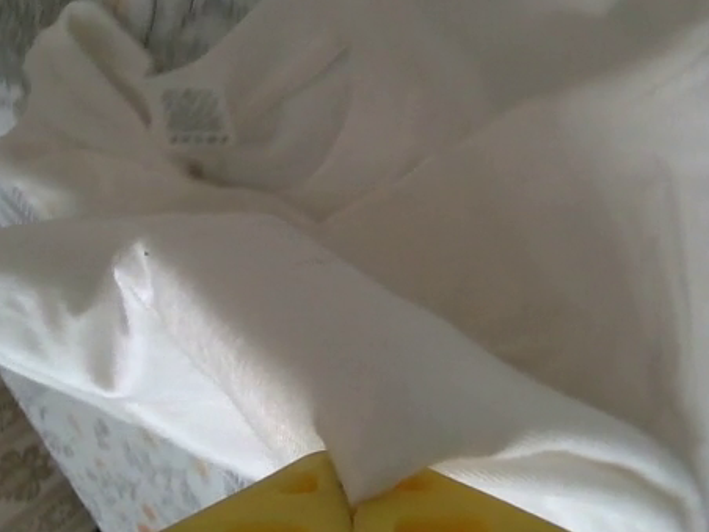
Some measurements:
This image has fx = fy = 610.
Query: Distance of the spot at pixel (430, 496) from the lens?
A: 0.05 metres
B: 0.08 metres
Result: B
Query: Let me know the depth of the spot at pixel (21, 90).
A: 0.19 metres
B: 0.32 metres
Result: B
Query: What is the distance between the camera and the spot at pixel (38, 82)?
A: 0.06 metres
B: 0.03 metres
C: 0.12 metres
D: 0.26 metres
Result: D
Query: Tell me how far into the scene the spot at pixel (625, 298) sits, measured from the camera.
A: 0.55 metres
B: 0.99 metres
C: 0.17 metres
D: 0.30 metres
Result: C
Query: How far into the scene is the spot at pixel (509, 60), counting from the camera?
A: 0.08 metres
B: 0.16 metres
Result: B
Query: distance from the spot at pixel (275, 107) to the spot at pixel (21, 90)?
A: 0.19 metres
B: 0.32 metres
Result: A
